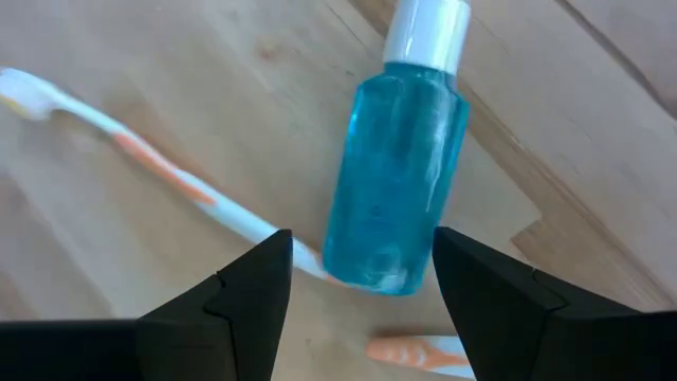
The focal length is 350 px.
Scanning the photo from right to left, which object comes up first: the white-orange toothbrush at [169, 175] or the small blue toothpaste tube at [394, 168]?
the small blue toothpaste tube
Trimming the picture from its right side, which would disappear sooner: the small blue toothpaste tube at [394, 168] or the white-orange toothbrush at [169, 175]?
the small blue toothpaste tube
